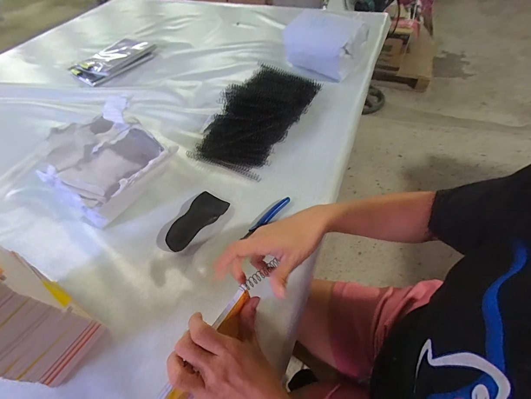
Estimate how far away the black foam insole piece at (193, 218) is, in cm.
47.0
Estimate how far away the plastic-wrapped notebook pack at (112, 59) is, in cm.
87.2
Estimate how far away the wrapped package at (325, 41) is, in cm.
73.2
